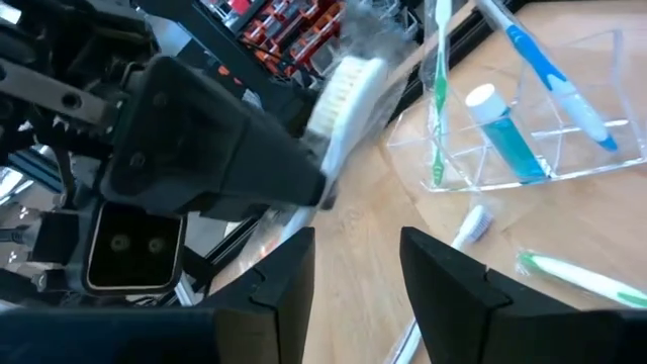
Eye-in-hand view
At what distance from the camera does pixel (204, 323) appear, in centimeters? It's about 3.5 centimeters away.
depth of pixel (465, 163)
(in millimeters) I'd estimate 354 millimeters.
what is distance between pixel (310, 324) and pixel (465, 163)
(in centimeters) About 24.7 centimeters.
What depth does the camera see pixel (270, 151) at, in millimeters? Roughly 123 millimeters.
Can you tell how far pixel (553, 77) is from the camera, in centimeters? Looks like 22.8 centimeters.
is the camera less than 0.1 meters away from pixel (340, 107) No.
